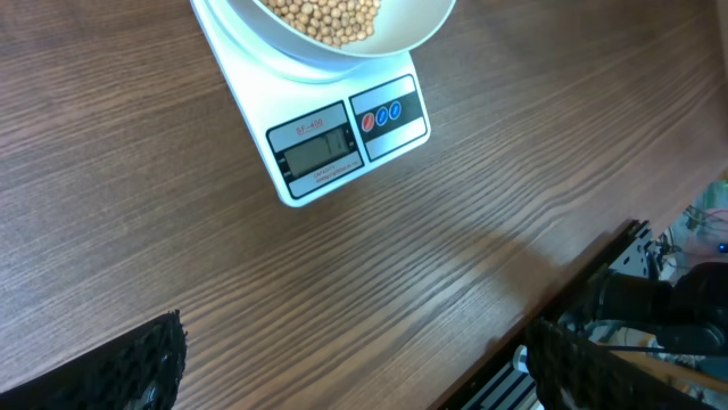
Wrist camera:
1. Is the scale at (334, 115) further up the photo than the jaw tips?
Yes.
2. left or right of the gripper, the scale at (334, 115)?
Left, no doubt.
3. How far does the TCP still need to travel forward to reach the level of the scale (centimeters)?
Roughly 21.3 centimetres ahead of the tips.
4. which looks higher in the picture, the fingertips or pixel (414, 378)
In the picture, the fingertips appear higher than pixel (414, 378).
